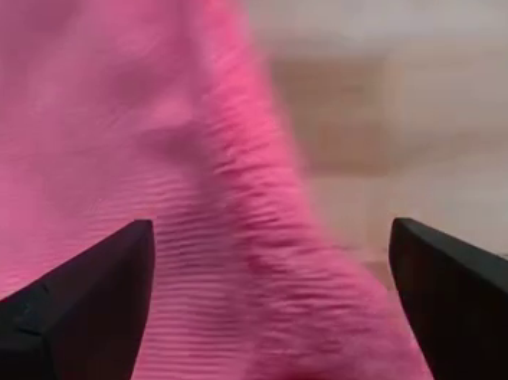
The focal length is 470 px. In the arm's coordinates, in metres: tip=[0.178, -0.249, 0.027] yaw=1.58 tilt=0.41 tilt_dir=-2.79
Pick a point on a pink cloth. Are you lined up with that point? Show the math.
Pink cloth: pixel (125, 121)
Going straight down, the gripper lands at: (281, 224)
Offset right in the image ≈ -0.050 m
Offset up in the image ≈ 0.031 m
Image right, in the arm's axes = (cos(yaw), sin(yaw)) = (cos(1.58), sin(1.58)) = (-0.009, 1.000)
Image up, in the arm's axes = (-sin(yaw), cos(yaw)) = (-1.000, -0.009)
Move = offset right × image right + offset up × image up = -0.050 × (-0.009, 1.000) + 0.031 × (-1.000, -0.009) = (-0.031, -0.050) m
Goal = tip + move = (0.178, -0.249) + (-0.031, -0.050) = (0.147, -0.299) m
Distance to move = √((-0.031)² + (-0.050)²) = 0.059 m
Lined up (within 0.02 m)? 0.059 ≥ 0.02, so no
